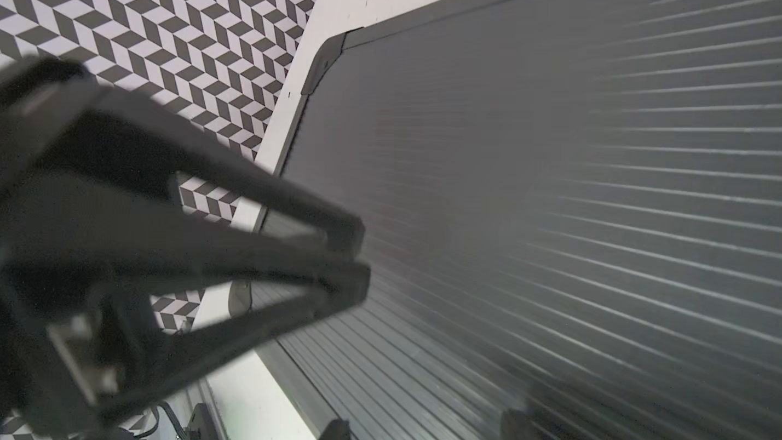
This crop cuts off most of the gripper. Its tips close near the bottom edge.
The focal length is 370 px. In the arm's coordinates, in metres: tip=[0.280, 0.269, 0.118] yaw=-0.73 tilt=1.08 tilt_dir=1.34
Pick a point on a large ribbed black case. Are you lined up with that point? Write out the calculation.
Large ribbed black case: pixel (608, 144)
Going straight down, the gripper lands at: (474, 419)
Gap right in the image: about 0.059 m
Gap up in the image: about 0.075 m
Image right, in the arm's axes = (cos(yaw), sin(yaw)) = (cos(-0.73), sin(-0.73)) = (0.745, -0.667)
Image up, in the arm's axes = (-sin(yaw), cos(yaw)) = (0.667, 0.745)
Move = gap right * image right + gap up * image up = 0.059 * (0.745, -0.667) + 0.075 * (0.667, 0.745) = (0.094, 0.017) m
Goal = tip + move = (0.280, 0.269) + (0.094, 0.017) = (0.374, 0.286) m
Distance to move = sqrt(0.094^2 + 0.017^2) = 0.096 m
Lined up (within 0.02 m)? 0.096 >= 0.02, so no
